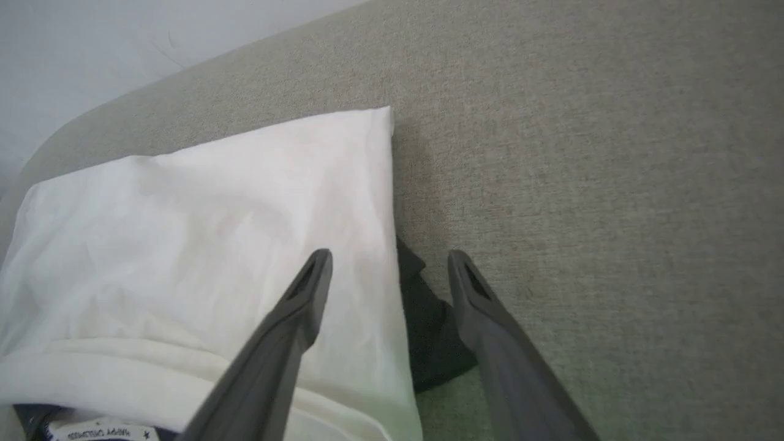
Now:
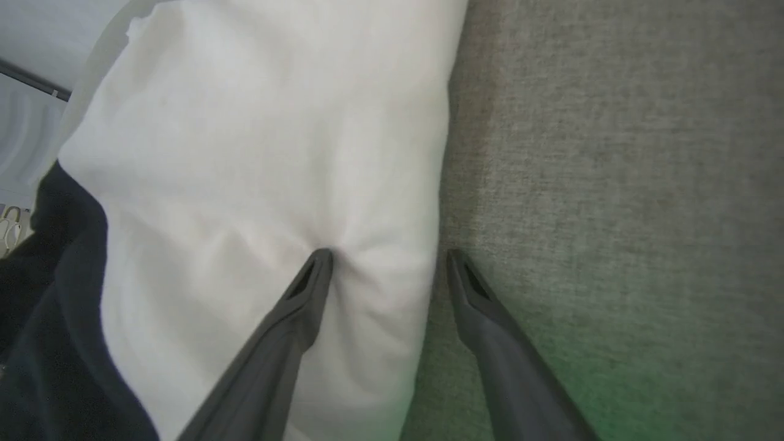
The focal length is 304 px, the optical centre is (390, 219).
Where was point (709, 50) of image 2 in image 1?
[418, 154]
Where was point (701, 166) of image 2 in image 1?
[412, 210]
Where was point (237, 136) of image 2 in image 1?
[166, 218]
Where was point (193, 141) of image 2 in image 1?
[132, 223]
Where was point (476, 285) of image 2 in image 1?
on the gripper
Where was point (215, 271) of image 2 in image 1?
[140, 313]
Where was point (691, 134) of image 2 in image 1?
[408, 195]
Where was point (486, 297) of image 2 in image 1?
on the gripper
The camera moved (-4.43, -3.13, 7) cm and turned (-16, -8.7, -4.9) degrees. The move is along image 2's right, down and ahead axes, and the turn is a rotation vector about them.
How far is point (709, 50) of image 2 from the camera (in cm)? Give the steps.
Match in image 1: (418, 154)
Lens distortion: too large to triangulate
Depth ≈ 7.9 cm
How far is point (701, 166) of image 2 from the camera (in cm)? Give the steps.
Match in image 1: (412, 210)
Lens distortion: too large to triangulate
Depth ≈ 7.5 cm
